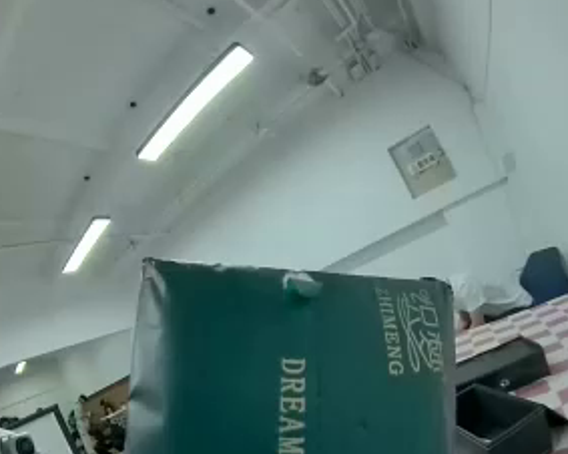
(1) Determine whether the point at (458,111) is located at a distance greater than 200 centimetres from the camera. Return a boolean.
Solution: True
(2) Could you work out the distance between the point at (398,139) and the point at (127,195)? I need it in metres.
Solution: 3.061 metres
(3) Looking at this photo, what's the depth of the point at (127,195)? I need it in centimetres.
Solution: 355.4 centimetres
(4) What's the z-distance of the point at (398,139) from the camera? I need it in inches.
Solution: 114.8 inches
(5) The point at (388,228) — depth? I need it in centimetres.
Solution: 294.6 centimetres
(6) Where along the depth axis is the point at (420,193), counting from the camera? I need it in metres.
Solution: 2.805 metres
